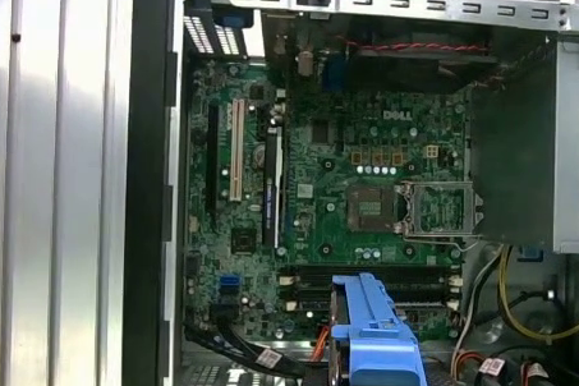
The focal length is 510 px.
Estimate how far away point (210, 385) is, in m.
0.385
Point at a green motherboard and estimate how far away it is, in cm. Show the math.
Position in the image: (316, 180)
Opposite edges: (326, 321), (335, 91)
Apparent size = sqrt((335 - 326)**2 + (321 - 91)**2) = 230 px
True size ~ 20.2 cm
Depth = focal length * true size / apparent size = 510 * 20.2 / 230 = 44.8 cm
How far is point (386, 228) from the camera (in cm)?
45.0
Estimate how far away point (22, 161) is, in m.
0.437
